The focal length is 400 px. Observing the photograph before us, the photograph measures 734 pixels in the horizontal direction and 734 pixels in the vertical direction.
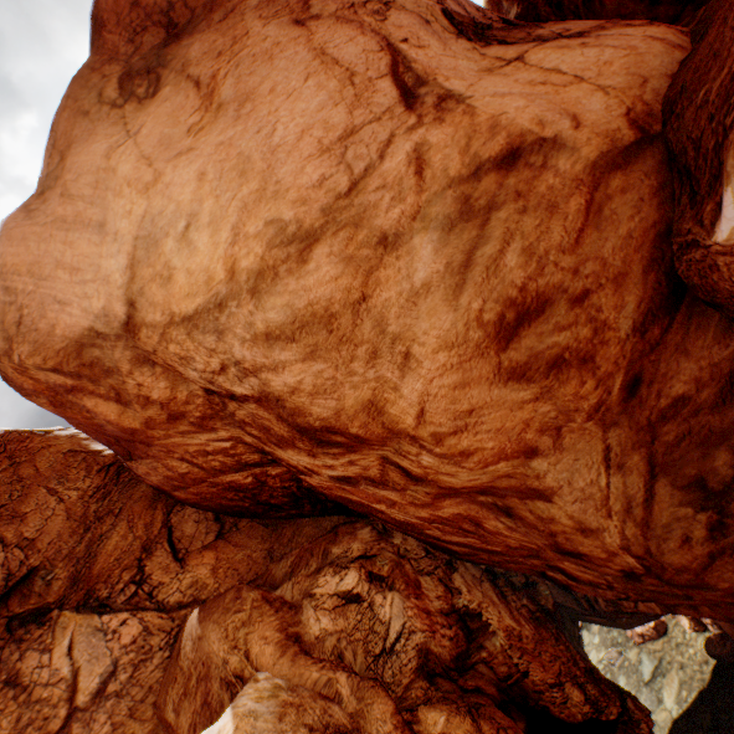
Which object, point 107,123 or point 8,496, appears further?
point 8,496

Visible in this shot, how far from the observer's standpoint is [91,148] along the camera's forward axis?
867 centimetres

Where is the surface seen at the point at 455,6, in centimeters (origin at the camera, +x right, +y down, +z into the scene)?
(230, -935, 1034)

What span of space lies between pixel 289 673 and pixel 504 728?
5.13m

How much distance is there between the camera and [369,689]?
360 inches

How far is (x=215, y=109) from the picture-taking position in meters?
8.20

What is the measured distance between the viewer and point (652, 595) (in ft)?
32.1

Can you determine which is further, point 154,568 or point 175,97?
point 154,568

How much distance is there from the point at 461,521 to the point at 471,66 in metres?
10.4

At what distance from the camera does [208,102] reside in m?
8.35

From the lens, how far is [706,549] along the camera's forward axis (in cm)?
760

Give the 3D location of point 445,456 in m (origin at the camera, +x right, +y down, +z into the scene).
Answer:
(1.55, 1.77, 7.83)

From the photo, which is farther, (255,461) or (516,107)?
(255,461)

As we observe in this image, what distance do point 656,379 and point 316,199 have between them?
694 centimetres

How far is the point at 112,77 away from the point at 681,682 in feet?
129

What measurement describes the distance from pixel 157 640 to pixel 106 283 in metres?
11.8

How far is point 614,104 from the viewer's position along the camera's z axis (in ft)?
23.6

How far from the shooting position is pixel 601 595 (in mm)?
11498

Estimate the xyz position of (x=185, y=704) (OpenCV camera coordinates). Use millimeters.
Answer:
(-4875, 9099, 10717)

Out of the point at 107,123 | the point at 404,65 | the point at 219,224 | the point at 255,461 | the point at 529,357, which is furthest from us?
the point at 255,461

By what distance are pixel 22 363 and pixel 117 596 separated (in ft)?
30.1

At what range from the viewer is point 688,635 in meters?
25.3

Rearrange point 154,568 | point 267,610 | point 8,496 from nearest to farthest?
point 267,610, point 154,568, point 8,496
